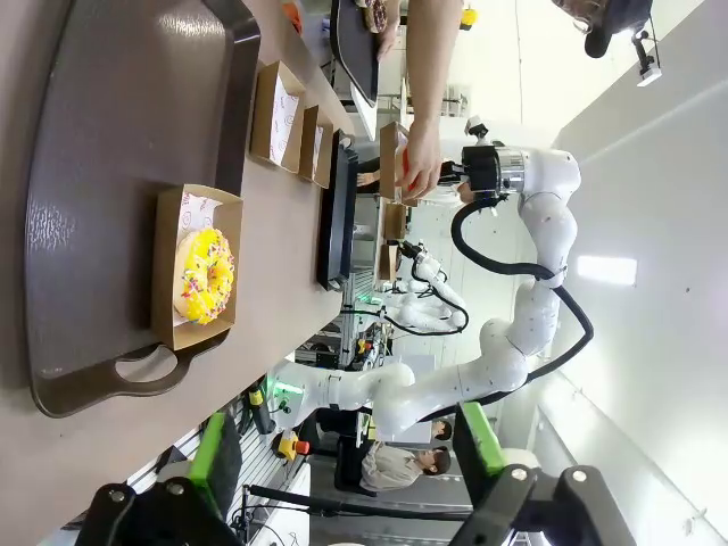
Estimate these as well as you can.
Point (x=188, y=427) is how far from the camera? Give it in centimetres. 42.4
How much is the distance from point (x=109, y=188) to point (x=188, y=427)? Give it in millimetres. 279
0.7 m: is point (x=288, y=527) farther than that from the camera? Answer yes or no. Yes.
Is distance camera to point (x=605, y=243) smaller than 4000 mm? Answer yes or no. Yes.
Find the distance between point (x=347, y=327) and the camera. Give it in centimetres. 264.8
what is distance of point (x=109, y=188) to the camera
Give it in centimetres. 27.9
